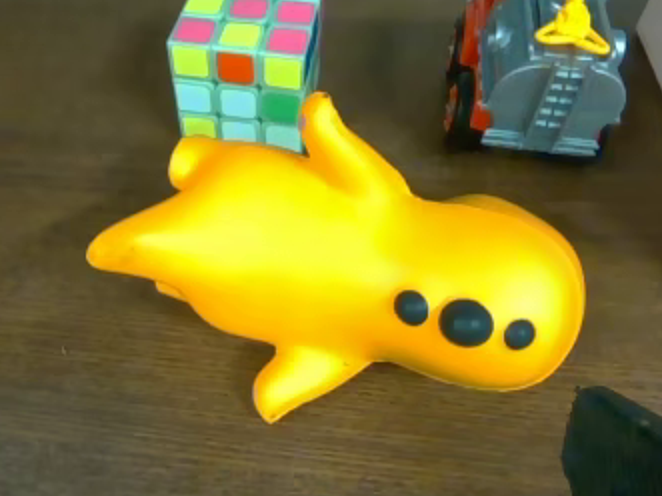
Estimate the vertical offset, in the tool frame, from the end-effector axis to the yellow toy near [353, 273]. It's 3.0 cm down.
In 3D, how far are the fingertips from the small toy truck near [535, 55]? It's 18.3 cm.
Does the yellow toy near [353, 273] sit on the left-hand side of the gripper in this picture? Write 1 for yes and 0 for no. 0
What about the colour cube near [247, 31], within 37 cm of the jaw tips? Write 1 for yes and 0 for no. 1
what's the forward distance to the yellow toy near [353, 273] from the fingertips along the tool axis That'd be 8.7 cm.
